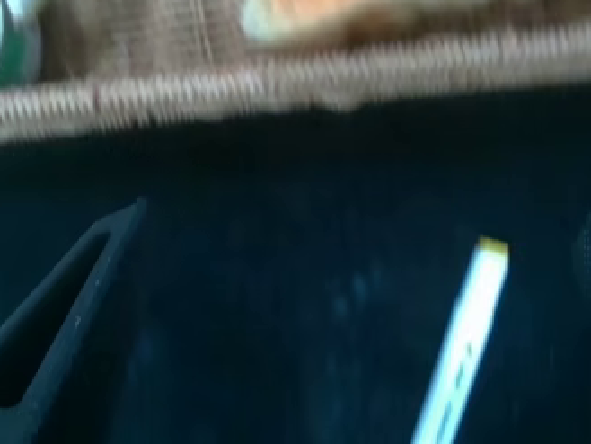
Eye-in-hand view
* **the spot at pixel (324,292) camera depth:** 258 mm.
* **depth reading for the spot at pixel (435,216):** 252 mm.
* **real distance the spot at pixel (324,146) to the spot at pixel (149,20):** 88 mm.
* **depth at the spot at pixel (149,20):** 248 mm.
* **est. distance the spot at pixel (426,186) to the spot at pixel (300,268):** 65 mm.
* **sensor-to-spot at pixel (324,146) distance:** 253 mm.
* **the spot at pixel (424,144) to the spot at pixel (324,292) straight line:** 77 mm.
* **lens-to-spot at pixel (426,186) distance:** 252 mm.
